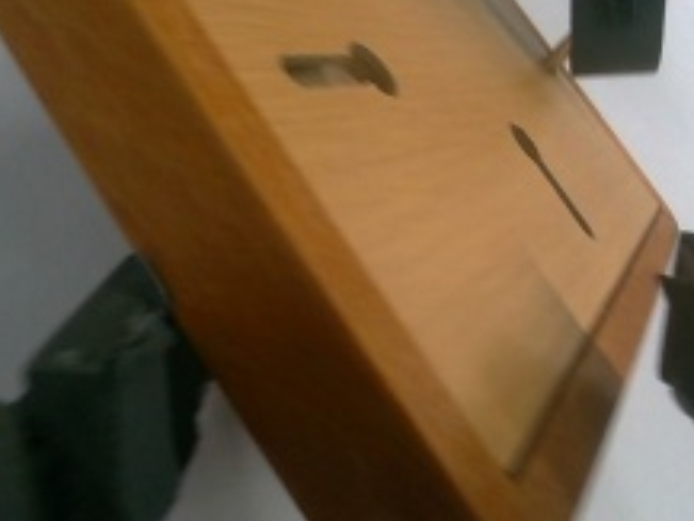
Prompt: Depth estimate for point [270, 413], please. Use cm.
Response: 7.2 centimeters

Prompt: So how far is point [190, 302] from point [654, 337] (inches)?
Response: 7.0 inches

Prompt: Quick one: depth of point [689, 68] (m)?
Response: 0.308 meters

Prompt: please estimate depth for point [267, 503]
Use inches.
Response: 5.0 inches

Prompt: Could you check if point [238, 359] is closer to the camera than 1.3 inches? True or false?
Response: false

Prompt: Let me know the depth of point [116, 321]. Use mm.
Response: 71 millimeters

